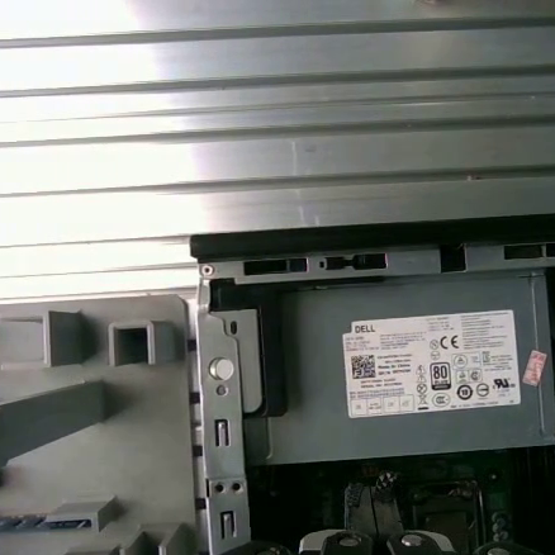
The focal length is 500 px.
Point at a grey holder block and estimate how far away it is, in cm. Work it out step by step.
Position in the image: (145, 342)
Opposite edges: (109, 344), (174, 341)
Size in the image = √((174 - 109)² + (344 - 341)²) = 65 px
True size ≈ 4.4 cm
Distance = focal length · true size / size in the image = 500 · 4.4 / 65 = 33.8 cm
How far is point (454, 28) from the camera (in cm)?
38.9
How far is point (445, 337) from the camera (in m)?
0.22
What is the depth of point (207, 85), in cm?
38.4
